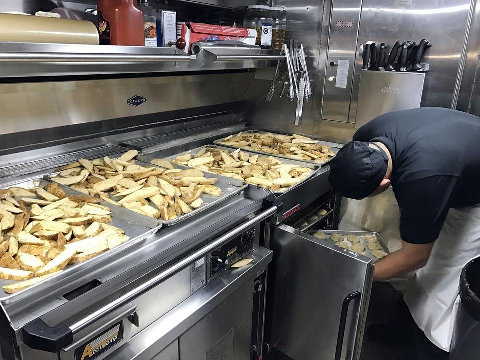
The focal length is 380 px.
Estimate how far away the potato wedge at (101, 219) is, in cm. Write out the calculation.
Edge pixels: (92, 219), (111, 219)
Real size ~ 6.3 cm
Size in the image = 111 - 92 = 19 px
Distance = focal length * real size / size in the image = 380 * 6.3 / 19 = 126.0 cm
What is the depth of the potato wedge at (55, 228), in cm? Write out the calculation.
Edge pixels: (39, 224), (71, 228)
Real size ~ 9.8 cm
Size in the image = sqrt((71 - 39)**2 + (228 - 224)**2) = 32 px
Distance = focal length * real size / size in the image = 380 * 9.8 / 32 = 116.4 cm
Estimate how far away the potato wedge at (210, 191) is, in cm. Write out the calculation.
Edge pixels: (200, 187), (221, 191)
Real size ~ 8.7 cm
Size in the image = sqrt((221 - 200)**2 + (191 - 187)**2) = 21 px
Distance = focal length * real size / size in the image = 380 * 8.7 / 21 = 157.4 cm
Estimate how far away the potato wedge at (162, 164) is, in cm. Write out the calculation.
Edge pixels: (150, 161), (174, 168)
Real size ~ 11.6 cm
Size in the image = sqrt((174 - 150)**2 + (168 - 161)**2) = 25 px
Distance = focal length * real size / size in the image = 380 * 11.6 / 25 = 176.3 cm
